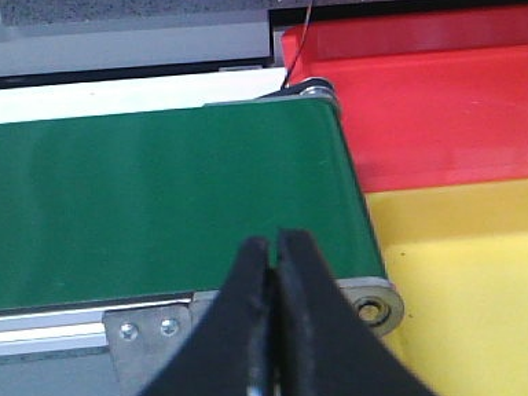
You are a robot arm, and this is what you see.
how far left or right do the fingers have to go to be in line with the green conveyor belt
94 mm to the left
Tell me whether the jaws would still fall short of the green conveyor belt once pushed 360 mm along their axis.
No
